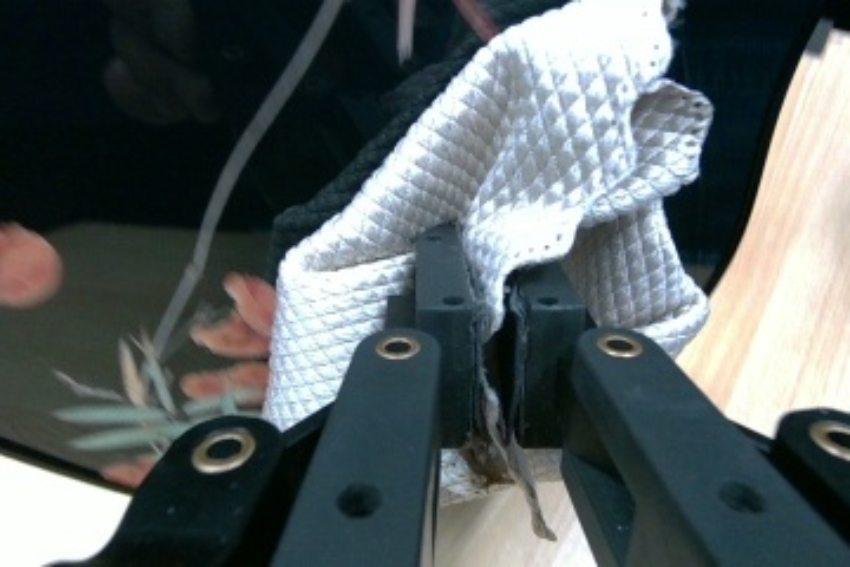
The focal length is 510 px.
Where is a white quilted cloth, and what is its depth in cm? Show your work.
Position in the image: (544, 157)
Endpoints: (311, 237), (698, 163)
Apparent size = √((698 - 311)² + (237 - 163)²) = 394 px
Physical size ≈ 7.4 cm
Distance from the camera = focal length · physical size / apparent size = 510 · 7.4 / 394 = 9.6 cm
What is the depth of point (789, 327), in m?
0.205
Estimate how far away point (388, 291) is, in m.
0.103
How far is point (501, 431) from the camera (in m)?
0.090
